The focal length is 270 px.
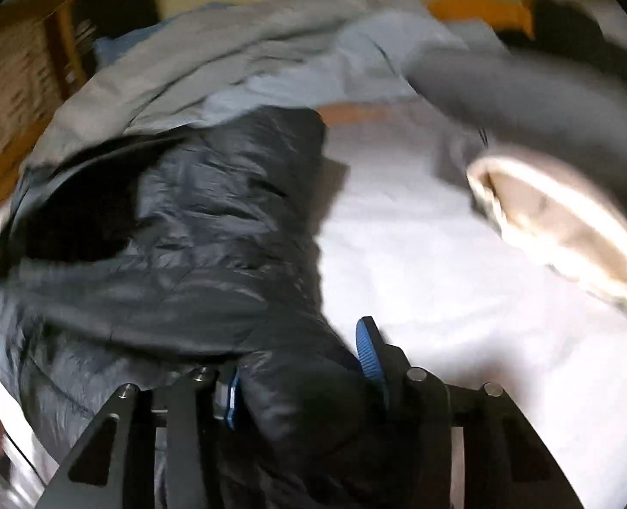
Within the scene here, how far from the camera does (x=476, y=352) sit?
12.3 cm

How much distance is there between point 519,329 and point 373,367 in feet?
0.362

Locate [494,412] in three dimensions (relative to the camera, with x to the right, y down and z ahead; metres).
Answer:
(0.052, 0.045, 0.053)

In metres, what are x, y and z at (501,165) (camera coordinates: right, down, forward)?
(0.122, -0.058, 0.135)

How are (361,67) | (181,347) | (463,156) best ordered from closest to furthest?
(181,347) < (463,156) < (361,67)

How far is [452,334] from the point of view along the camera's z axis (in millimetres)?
133

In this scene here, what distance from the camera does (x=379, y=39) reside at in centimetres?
38.9

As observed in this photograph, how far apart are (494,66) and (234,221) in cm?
20.2

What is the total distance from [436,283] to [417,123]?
0.876ft

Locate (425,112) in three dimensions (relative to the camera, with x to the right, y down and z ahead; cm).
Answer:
(17.5, -22.2, 34.9)

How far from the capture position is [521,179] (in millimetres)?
129

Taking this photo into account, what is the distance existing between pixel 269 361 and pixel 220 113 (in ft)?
1.612

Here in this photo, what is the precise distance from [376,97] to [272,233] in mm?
370

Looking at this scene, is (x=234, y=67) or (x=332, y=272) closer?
(x=332, y=272)

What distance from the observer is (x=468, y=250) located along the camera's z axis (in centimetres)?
16.7

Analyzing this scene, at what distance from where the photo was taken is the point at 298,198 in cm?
18.7

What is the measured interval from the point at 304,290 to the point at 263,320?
0.123 feet

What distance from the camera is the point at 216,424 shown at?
63 mm

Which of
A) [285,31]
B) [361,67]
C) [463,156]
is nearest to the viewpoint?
[463,156]

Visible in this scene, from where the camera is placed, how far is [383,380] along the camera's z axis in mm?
76

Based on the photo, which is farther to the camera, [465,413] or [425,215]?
[425,215]

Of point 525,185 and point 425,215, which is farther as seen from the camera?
point 425,215

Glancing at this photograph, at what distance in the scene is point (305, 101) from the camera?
0.398 metres
